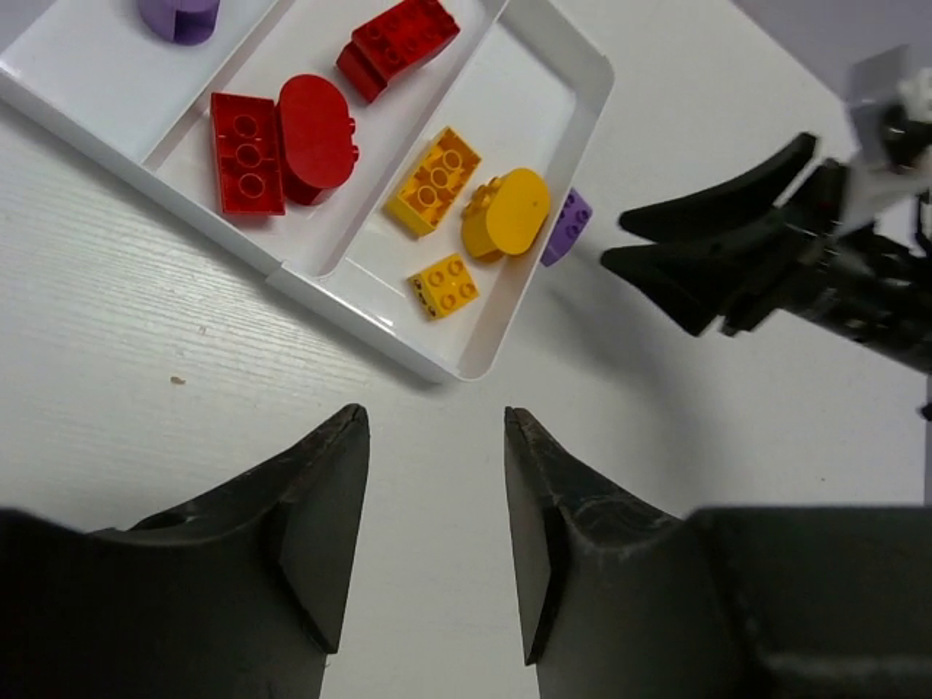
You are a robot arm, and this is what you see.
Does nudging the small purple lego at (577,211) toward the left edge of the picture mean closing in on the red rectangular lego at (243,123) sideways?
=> yes
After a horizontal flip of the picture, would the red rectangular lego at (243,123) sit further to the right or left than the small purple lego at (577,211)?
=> right
